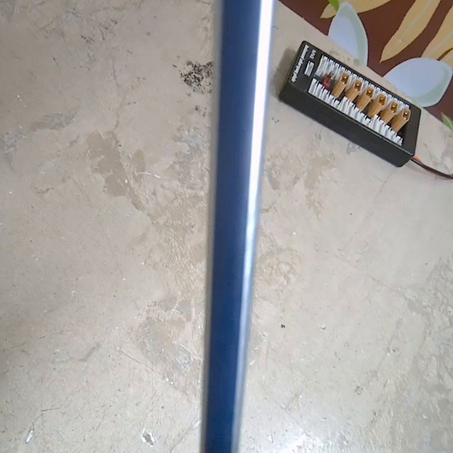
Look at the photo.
Lengthwise, the black connector board at (x=308, y=92) comes in at around 0.141 m.
Measured from the camera, the black connector board at (x=308, y=92) is 0.358 m away.
